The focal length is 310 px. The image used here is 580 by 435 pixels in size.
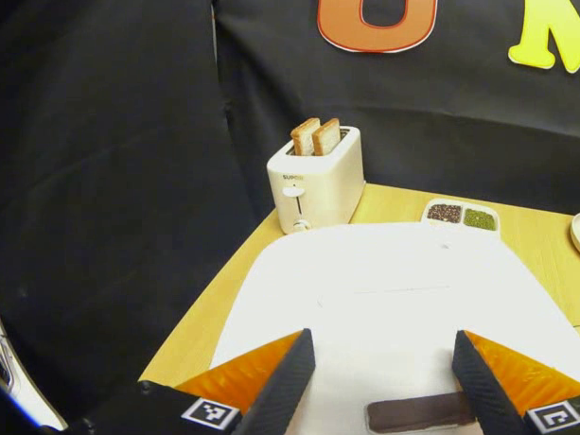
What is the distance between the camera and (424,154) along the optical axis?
2.017ft

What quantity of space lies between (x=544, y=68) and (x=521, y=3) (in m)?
0.179

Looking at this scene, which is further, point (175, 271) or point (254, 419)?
point (175, 271)

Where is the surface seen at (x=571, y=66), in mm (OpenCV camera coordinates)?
(538, -380, 340)

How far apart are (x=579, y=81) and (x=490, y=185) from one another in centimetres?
36.7

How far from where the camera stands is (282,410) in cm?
9.8

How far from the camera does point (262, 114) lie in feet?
2.420

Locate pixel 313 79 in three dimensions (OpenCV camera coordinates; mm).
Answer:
(30, -350, 622)

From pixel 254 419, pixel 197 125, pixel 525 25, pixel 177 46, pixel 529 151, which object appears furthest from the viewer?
pixel 197 125

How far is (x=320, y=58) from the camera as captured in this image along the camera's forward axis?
590mm

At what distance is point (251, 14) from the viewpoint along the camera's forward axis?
57.3cm

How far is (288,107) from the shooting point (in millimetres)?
684

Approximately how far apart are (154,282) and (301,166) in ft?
1.834

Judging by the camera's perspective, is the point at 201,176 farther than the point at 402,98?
Yes

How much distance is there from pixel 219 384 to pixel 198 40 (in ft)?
2.509

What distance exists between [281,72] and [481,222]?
22.67 inches

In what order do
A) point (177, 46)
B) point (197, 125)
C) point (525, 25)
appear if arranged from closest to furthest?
point (525, 25) < point (177, 46) < point (197, 125)

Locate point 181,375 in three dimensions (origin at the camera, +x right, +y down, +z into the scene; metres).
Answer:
(-0.173, 0.234, 0.344)

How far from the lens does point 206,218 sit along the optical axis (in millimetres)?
810

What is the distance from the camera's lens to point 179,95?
63.2 centimetres

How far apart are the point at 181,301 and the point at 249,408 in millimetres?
814

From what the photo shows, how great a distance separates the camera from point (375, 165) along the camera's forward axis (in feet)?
2.212

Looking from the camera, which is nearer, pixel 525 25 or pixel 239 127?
pixel 525 25
